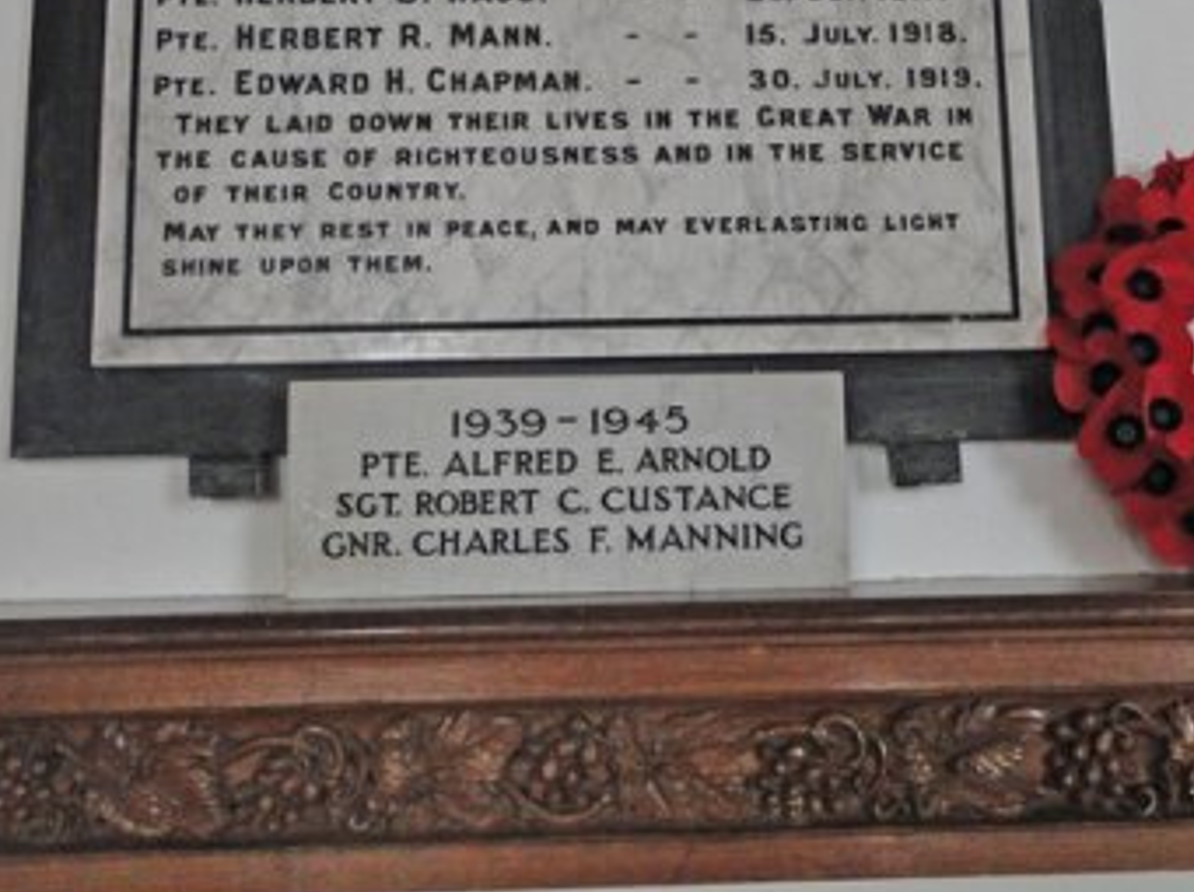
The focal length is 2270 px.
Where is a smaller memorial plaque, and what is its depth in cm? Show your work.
Location: (568, 487)
Endpoints: (288, 494), (835, 480)
Size in pixels = sqrt((835 - 288)^2 + (494 - 480)^2) = 547 px
Physical size ≈ 48.0 cm
Distance = focal length * physical size / size in pixels = 2270 * 48.0 / 547 = 199.2 cm
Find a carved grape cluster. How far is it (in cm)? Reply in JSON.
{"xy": [26, 785], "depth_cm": 188.4}
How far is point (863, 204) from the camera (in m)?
2.094
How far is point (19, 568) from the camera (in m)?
2.017
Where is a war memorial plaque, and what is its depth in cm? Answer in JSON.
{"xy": [551, 26], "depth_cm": 211.3}
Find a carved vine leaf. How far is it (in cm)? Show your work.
Location: (968, 760)
Endpoints: (894, 764), (1045, 757)
Size in pixels = sqrt((1045 - 894)^2 + (764 - 757)^2) = 151 px
Physical size ≈ 12.7 cm
Distance = focal length * physical size / size in pixels = 2270 * 12.7 / 151 = 190.9 cm
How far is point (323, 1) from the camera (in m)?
2.104
